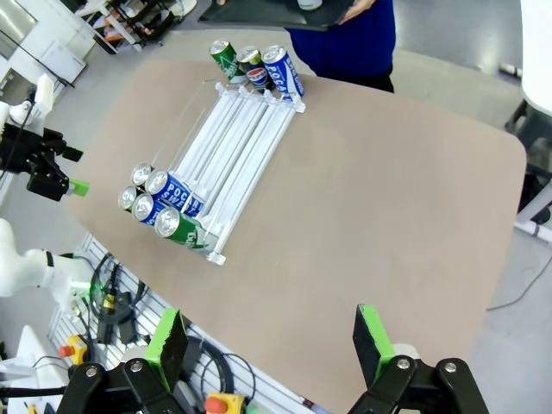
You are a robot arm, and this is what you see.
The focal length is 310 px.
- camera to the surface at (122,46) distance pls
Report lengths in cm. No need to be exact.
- 291cm
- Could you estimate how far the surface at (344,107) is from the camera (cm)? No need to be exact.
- 62cm
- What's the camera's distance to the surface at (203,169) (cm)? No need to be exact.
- 69cm
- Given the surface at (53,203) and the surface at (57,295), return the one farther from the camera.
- the surface at (53,203)
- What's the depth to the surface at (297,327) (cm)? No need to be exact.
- 52cm
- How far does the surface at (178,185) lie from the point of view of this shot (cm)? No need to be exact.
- 57cm
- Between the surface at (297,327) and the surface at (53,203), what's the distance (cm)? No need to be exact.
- 283cm
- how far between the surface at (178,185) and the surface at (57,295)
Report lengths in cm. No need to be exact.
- 64cm
